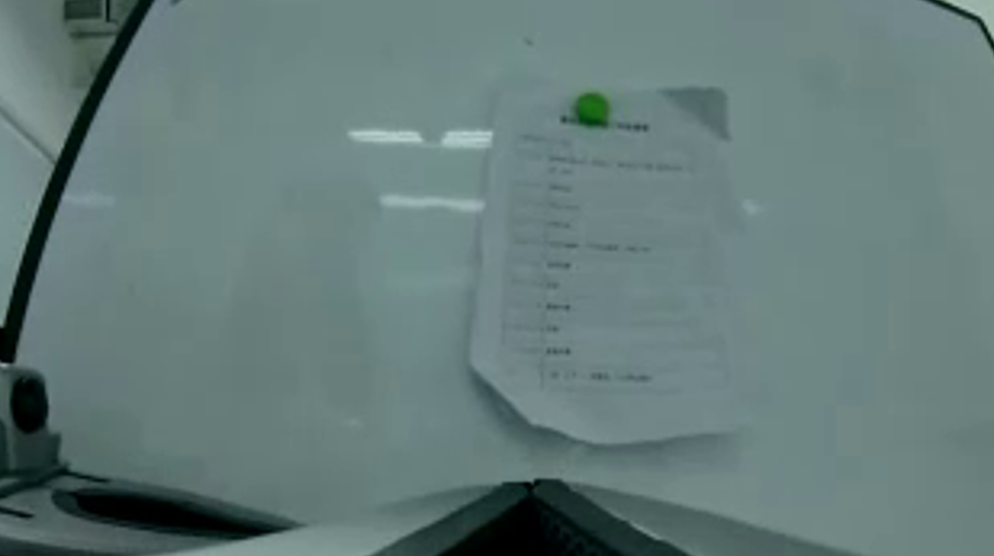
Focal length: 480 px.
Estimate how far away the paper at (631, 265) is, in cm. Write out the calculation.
Physical size ≈ 20.7 cm
Endpoints: (477, 265), (738, 265)
Apparent size = 738 - 477 = 261 px
Depth = focal length × physical size / apparent size = 480 × 20.7 / 261 = 38.1 cm
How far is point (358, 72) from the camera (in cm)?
40.5
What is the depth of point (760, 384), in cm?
34.1
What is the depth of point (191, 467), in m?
0.273
